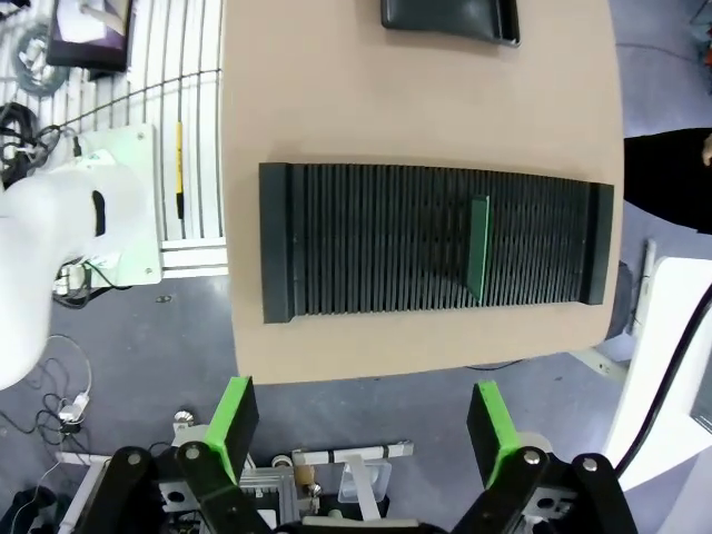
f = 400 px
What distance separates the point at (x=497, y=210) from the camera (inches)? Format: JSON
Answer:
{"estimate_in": 19.0}
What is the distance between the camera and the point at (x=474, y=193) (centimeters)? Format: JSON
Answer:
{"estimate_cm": 47.1}
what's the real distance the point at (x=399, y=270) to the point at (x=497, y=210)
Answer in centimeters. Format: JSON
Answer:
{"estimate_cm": 15.0}
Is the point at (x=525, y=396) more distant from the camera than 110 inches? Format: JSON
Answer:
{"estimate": false}
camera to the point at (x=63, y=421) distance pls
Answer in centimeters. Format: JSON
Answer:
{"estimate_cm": 128.4}
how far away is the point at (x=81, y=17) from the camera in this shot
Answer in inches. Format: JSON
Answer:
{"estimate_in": 15.3}
